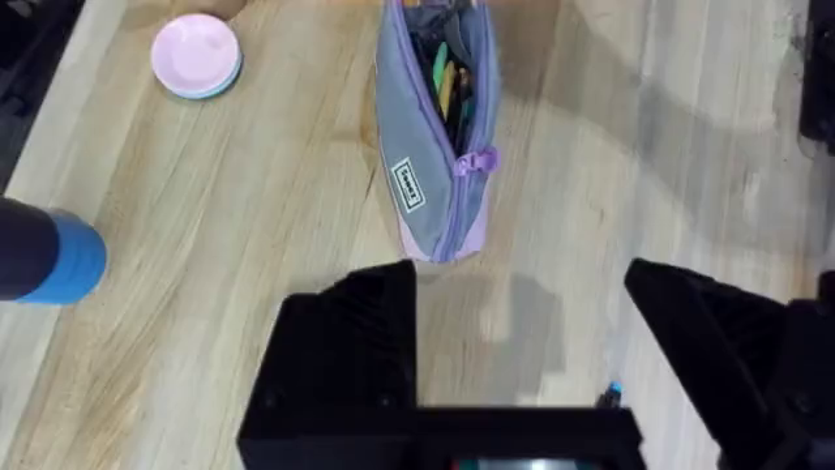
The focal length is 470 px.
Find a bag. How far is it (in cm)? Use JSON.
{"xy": [436, 175], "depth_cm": 34.4}
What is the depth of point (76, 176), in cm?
43.0
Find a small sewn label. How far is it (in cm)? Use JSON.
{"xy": [412, 196], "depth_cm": 36.0}
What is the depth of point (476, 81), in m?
0.370
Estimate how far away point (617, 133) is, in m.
0.446
